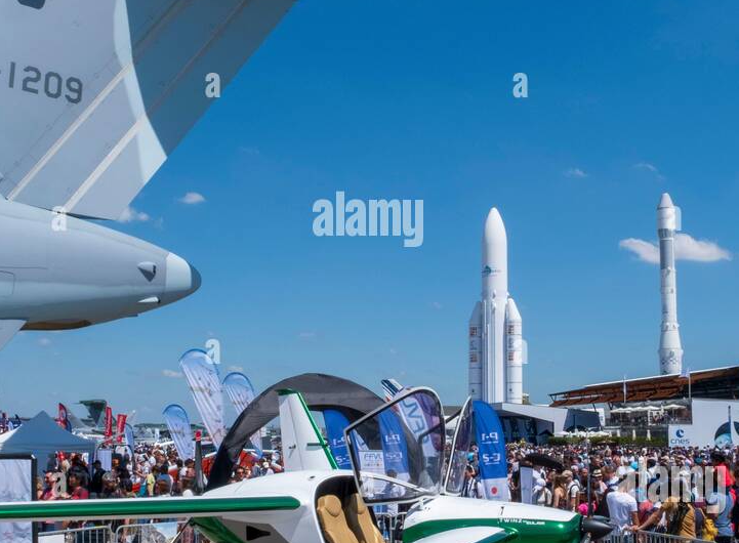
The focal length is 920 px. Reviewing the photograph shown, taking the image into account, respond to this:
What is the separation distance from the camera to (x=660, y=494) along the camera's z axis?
16324mm

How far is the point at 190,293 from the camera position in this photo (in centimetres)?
795

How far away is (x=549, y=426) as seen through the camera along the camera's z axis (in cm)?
7052

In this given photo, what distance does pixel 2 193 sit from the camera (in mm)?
7523

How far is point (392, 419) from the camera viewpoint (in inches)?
526

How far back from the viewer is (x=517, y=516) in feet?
28.6

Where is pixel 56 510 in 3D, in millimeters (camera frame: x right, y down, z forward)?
(-2503, 1916, 7332)

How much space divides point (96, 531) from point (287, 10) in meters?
9.81

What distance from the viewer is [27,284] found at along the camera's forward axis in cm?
688

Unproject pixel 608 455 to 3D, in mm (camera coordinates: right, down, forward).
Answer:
(8448, 6516, 32450)

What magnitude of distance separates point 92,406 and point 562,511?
2491 inches

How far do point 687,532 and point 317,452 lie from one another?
5.62m

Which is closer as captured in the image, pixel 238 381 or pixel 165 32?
pixel 165 32

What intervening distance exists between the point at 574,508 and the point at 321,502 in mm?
8933

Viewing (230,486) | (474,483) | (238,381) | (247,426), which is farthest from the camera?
(238,381)

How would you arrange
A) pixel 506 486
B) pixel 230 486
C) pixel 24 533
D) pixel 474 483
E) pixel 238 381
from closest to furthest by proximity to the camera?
pixel 230 486 < pixel 24 533 < pixel 506 486 < pixel 474 483 < pixel 238 381

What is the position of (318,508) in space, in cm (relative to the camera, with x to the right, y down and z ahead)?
(-53, 244, 942)

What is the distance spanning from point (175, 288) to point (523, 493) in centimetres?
1031

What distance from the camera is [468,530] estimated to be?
8.61 m

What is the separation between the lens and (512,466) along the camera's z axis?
34574 millimetres

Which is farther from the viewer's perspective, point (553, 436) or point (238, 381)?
point (553, 436)

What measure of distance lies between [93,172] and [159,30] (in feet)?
4.93

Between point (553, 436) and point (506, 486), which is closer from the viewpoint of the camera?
point (506, 486)
